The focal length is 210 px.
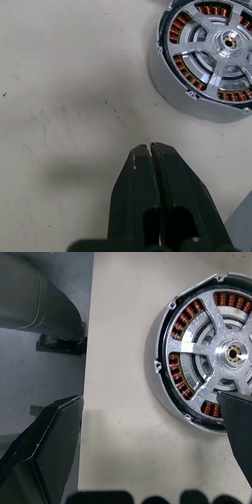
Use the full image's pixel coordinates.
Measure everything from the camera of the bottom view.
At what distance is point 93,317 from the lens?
0.426 feet

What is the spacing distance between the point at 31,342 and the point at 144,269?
0.75 m

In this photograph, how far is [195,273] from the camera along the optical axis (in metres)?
0.14

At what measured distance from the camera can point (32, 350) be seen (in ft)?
2.58

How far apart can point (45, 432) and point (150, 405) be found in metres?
0.08

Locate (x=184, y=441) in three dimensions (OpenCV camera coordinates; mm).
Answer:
(39, 43, 139)

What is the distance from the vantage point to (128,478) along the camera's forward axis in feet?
0.44

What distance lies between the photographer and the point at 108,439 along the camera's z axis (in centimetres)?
13.2

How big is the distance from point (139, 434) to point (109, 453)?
23mm

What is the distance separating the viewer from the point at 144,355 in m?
0.14

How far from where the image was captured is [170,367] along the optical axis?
11.7cm

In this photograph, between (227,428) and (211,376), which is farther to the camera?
(211,376)

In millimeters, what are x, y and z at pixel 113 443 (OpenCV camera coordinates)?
(-8, 42, 133)

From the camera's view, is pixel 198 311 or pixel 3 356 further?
pixel 3 356

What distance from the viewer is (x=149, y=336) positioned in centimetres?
13.1

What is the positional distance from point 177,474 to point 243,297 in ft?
0.40

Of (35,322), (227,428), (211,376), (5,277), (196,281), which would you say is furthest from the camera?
(35,322)
